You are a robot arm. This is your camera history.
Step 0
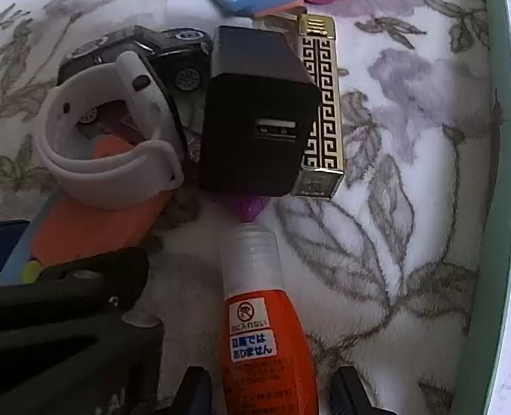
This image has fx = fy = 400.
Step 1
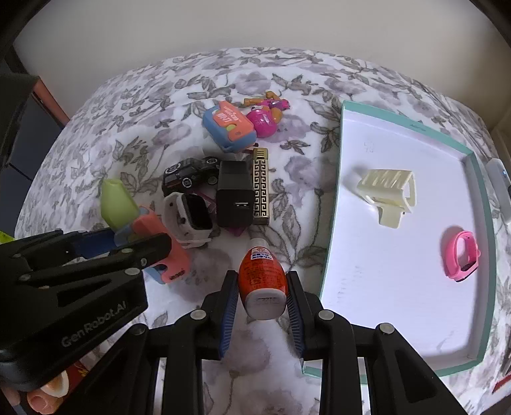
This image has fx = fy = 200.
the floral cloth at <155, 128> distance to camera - 29.0 cm
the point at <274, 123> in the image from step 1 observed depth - 22.1 cm
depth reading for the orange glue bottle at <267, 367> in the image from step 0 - 10.1 cm
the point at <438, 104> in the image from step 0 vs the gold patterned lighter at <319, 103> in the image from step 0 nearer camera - the gold patterned lighter at <319, 103> in the image from step 0
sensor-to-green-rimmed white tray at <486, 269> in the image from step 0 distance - 11.5 cm
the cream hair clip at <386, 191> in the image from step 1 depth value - 14.2 cm
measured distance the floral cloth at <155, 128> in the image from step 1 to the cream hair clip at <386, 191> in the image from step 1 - 32.9 cm
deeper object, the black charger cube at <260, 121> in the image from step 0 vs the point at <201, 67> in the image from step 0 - the point at <201, 67> in the image from step 0
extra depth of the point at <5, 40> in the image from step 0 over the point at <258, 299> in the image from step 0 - 9.7 cm
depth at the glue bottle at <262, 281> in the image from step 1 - 9.9 cm
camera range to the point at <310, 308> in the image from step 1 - 8.2 cm
